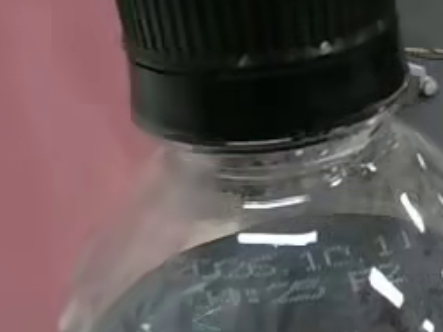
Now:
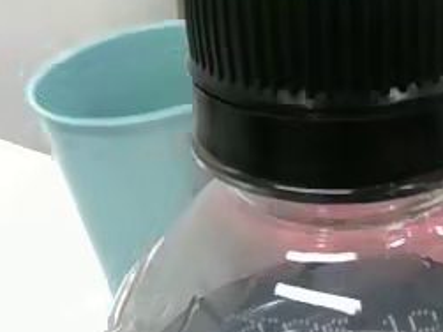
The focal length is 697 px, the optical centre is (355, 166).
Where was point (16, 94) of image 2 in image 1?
out of view
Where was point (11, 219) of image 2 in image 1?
out of view
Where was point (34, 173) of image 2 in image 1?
out of view
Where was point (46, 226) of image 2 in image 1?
out of view
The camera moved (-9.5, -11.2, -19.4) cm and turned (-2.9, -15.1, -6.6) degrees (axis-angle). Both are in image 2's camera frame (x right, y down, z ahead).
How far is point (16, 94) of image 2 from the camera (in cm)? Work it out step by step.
Match in image 1: out of view, so can't triangulate
Estimated depth: about 160.9 cm
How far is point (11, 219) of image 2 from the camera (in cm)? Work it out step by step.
Match in image 1: out of view, so can't triangulate
Estimated depth: about 72.2 cm
